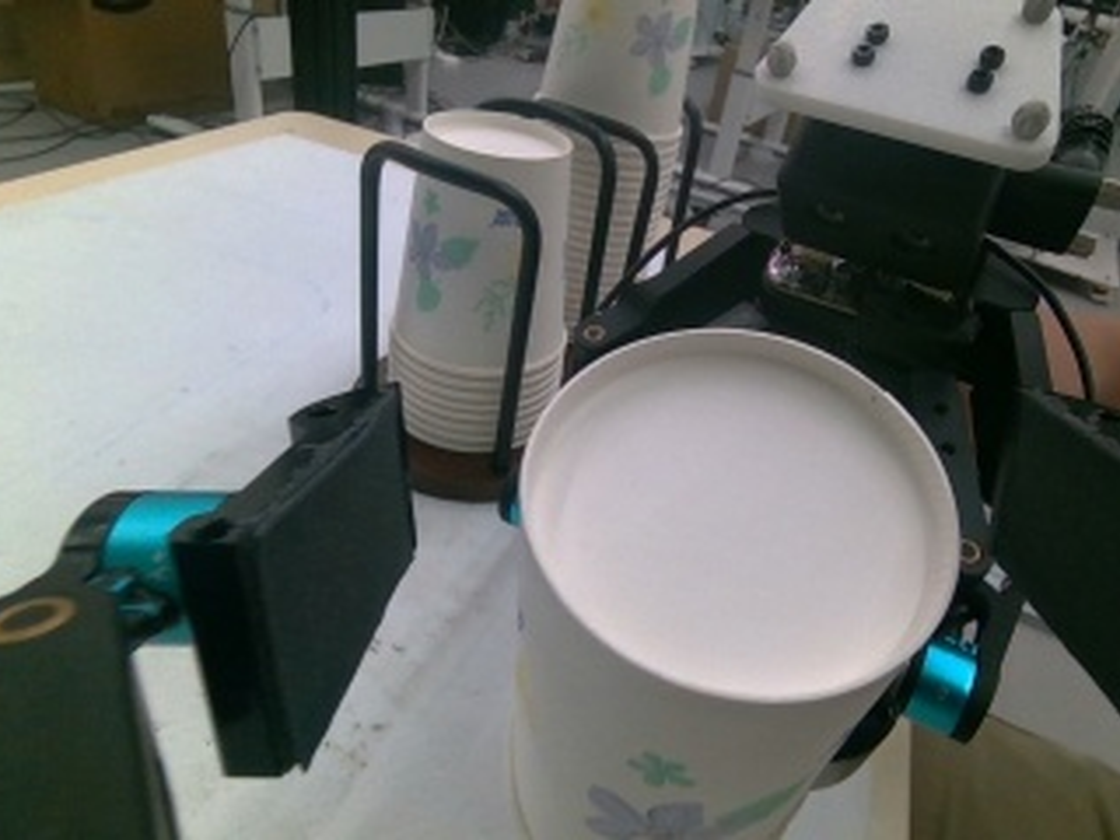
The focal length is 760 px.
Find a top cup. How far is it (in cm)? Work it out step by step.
Location: (621, 43)
Edges: (552, 51), (688, 69)
Span in the image = √((688 - 552)² + (69 - 51)²) = 137 px
Physical span ≈ 6.0 cm
Distance from the camera = focal length · physical span / span in the image = 760 · 6.0 / 137 = 33.3 cm
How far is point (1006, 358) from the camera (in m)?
0.17
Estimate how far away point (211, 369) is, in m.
0.34
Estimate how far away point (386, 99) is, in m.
2.73
